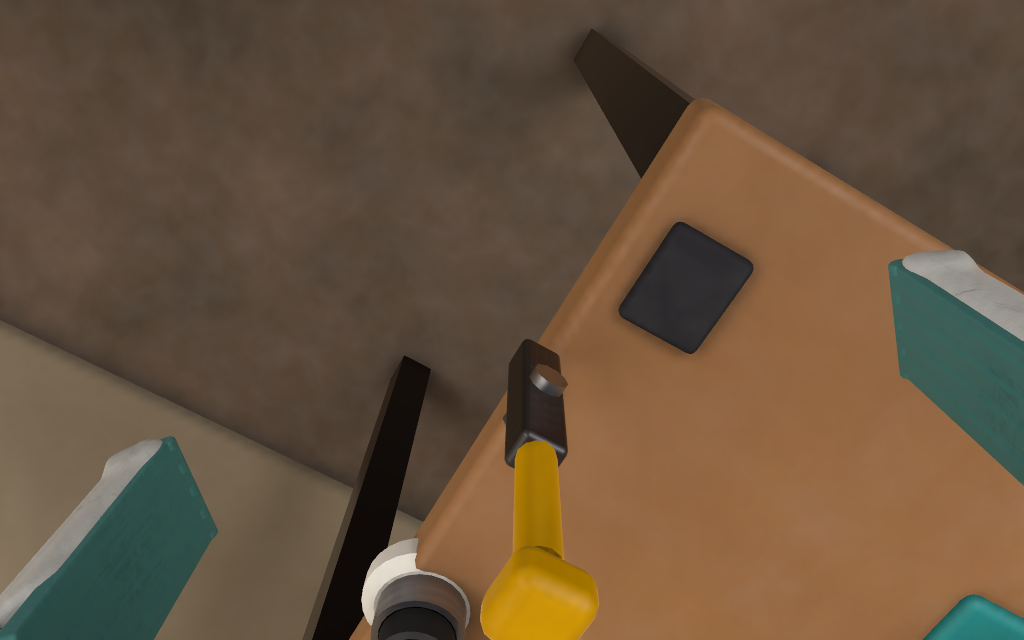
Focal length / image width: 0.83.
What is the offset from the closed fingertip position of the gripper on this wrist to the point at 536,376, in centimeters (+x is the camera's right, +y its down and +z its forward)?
(0.6, 0.7, 18.1)

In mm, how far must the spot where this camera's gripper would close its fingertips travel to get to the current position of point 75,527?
85

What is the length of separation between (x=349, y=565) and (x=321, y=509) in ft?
1.564

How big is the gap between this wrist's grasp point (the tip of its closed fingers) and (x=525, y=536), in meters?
0.105

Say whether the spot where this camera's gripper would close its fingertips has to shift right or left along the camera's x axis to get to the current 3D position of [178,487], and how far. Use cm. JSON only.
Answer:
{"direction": "left", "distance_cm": 7.0}

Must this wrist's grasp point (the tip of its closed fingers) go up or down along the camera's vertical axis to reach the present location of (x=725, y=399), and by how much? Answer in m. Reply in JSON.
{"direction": "down", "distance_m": 0.024}

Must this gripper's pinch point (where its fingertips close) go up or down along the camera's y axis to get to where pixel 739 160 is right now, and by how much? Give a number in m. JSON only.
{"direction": "up", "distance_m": 0.090}

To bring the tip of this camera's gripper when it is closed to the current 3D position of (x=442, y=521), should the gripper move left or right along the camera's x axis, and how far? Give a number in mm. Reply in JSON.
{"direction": "left", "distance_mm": 42}

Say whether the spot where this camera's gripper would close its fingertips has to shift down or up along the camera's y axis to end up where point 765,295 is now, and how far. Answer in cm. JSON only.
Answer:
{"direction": "up", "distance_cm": 2.9}

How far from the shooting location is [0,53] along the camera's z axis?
113.2 centimetres

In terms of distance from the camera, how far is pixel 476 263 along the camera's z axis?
123.1cm

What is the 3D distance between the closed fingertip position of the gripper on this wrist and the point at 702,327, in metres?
0.259

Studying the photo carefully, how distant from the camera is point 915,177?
117.4 cm

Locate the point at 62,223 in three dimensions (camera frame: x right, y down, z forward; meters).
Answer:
(-0.644, -0.138, 1.218)

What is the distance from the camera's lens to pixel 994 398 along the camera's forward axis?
131mm

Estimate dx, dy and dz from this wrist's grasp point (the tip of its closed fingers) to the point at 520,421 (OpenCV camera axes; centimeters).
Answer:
(-0.1, 2.2, 15.5)

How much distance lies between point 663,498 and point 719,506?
1.22 inches

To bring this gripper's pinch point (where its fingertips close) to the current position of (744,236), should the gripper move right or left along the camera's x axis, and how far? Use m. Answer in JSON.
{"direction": "right", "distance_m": 0.107}

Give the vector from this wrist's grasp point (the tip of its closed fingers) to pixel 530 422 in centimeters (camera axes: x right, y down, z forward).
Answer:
(0.3, 2.2, 15.0)

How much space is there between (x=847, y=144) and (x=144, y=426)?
1074mm
